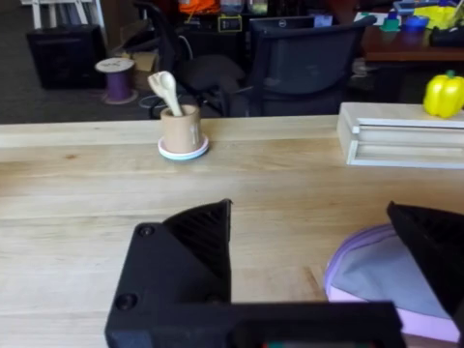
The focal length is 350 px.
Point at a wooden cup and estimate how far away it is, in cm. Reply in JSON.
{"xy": [183, 139], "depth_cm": 59.2}
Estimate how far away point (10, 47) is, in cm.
372.8
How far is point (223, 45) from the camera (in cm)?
274.5
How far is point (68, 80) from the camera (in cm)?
312.5
